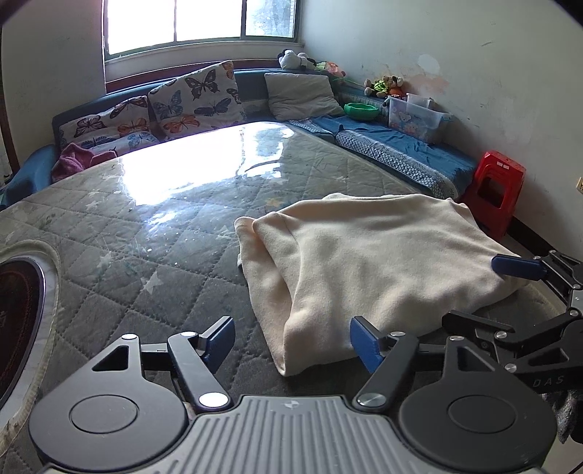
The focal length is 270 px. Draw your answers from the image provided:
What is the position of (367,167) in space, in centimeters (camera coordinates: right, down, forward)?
(12.5, -14.7, 42.1)

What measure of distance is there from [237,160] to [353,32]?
245.5 centimetres

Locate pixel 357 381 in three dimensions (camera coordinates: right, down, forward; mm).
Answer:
(41, 80, 155)

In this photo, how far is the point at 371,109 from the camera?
69.43 inches

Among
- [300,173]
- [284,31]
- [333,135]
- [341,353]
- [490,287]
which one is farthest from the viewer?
[284,31]

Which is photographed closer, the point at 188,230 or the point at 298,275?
the point at 298,275

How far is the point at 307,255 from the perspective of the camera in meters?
0.20

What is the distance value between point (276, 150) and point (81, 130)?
1538mm

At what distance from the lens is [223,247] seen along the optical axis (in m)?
0.25

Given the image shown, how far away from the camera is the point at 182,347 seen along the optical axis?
93 millimetres

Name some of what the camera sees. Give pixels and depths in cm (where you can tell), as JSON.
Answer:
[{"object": "round inset hob", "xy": [18, 317]}, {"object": "quilted grey table", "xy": [153, 233], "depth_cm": 25.7}, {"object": "cream garment", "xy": [367, 263], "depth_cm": 19.6}, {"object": "red stool", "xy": [495, 190], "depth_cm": 128.5}]

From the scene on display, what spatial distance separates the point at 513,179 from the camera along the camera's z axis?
44.00 inches

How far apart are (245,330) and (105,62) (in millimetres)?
2640

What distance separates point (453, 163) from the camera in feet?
4.43

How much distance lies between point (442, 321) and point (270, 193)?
0.24 meters

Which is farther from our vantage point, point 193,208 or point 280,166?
point 280,166

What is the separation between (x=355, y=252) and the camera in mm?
204

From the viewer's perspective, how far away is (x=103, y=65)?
112.8 centimetres
